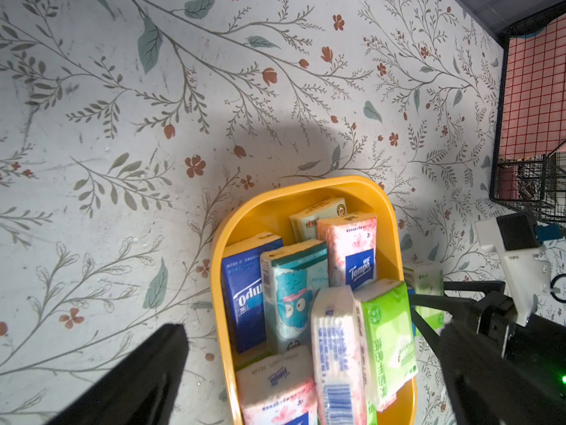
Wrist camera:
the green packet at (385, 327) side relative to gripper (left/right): Right
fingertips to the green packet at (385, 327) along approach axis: 7 cm
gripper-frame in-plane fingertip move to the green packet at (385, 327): Right by 6 cm; down by 9 cm
